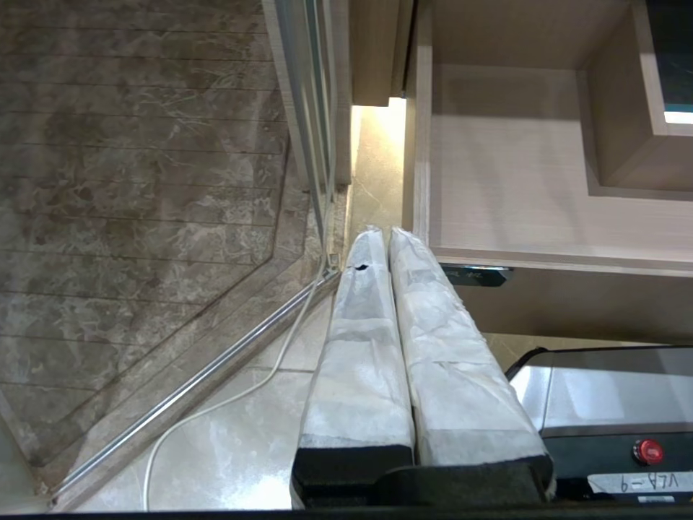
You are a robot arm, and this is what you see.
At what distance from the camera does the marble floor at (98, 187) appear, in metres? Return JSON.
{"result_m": 0.811}
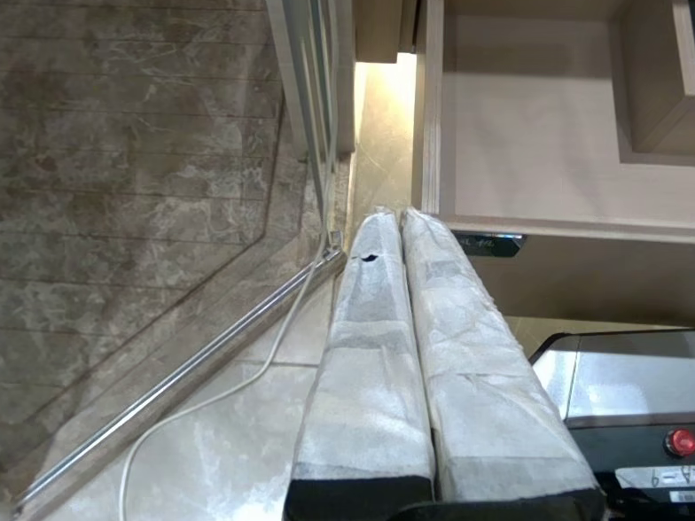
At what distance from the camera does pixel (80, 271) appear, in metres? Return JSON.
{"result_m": 0.799}
